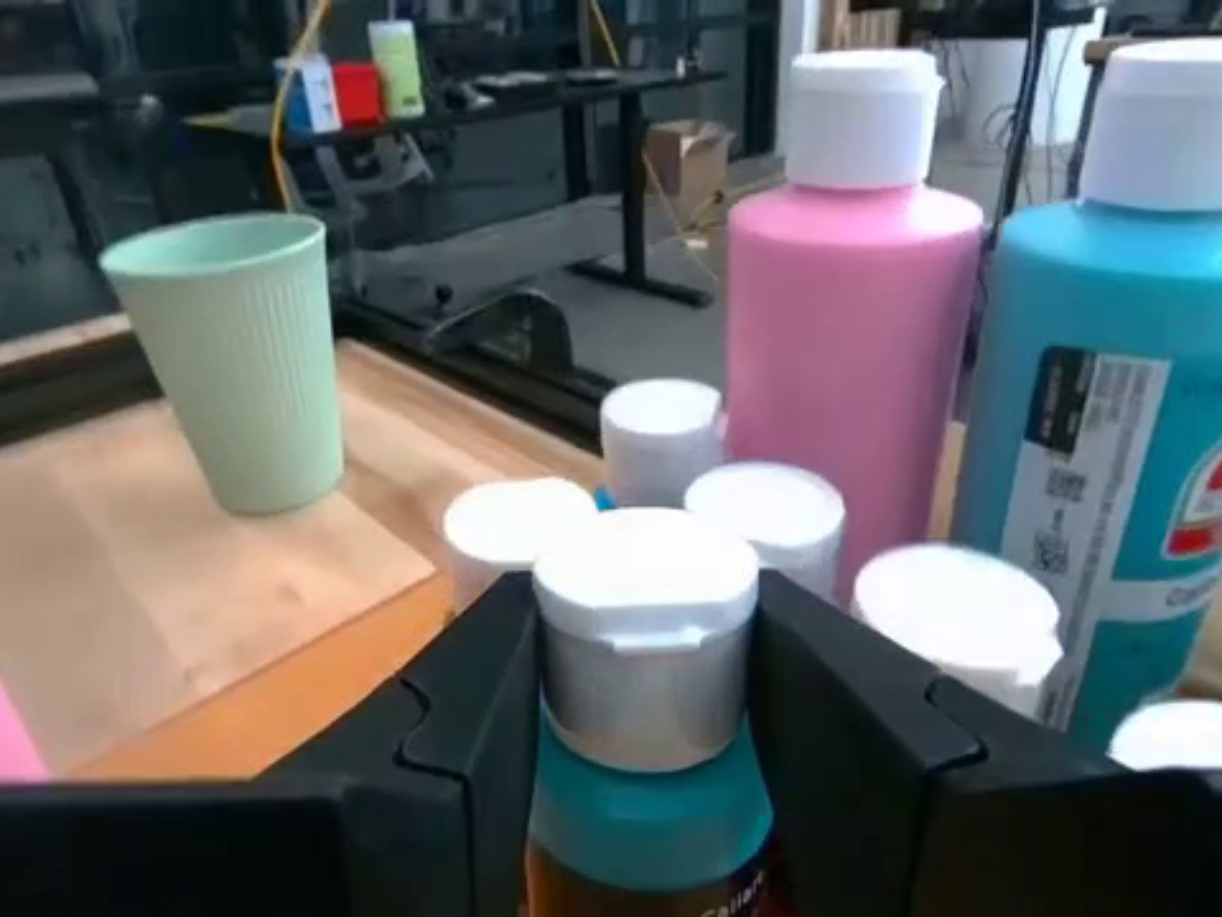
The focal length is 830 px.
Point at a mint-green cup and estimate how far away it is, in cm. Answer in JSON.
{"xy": [217, 281], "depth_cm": 28.3}
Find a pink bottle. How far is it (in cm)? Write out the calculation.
Position in the image: (851, 240)
Opposite edges: (728, 324), (962, 326)
Size in pixels = sqrt((962 - 728)^2 + (326 - 324)^2) = 234 px
Physical size: about 4.5 cm
Distance from the camera = focal length * physical size / size in pixels = 830 * 4.5 / 234 = 16.0 cm
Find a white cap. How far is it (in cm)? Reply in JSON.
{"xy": [1202, 98], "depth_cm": 12.0}
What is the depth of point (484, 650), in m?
0.08
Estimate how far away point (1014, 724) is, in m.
0.06
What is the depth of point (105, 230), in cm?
345.6
